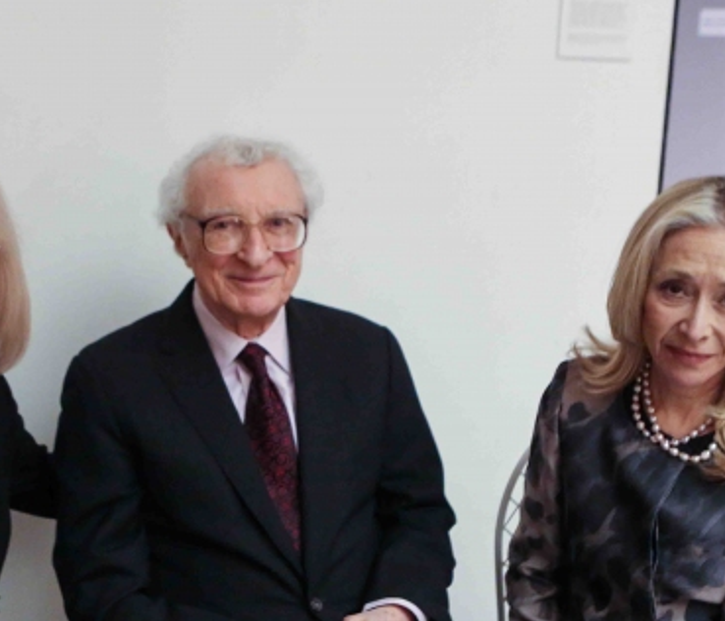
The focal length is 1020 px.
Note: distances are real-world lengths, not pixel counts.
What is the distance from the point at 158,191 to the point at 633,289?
97 centimetres

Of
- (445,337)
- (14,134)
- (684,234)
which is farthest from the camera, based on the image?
(445,337)

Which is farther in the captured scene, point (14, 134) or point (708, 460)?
point (14, 134)

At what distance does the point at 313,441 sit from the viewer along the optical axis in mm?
1805

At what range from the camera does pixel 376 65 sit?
7.44 ft

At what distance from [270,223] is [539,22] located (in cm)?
99

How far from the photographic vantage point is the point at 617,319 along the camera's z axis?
5.73ft

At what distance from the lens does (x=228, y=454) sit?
5.70ft

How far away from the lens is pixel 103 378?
174 centimetres

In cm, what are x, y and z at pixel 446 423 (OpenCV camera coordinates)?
(21, 28, 252)

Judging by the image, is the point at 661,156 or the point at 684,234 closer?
the point at 684,234

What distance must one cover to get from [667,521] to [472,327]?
3.01 feet

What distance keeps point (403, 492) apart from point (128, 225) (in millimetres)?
786

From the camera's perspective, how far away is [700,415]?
1.71 m

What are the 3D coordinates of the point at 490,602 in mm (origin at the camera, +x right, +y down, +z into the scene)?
(328, 752, 2636)

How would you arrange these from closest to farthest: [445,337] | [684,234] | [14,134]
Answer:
[684,234], [14,134], [445,337]

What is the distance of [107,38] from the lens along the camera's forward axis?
2.00 metres

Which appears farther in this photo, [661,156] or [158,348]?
[661,156]

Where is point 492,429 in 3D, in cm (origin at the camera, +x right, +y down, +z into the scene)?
(32, 30, 257)

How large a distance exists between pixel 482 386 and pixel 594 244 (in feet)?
1.49

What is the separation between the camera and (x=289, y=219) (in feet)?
5.95

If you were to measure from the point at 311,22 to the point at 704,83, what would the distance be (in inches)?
122

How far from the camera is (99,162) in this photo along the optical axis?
204cm
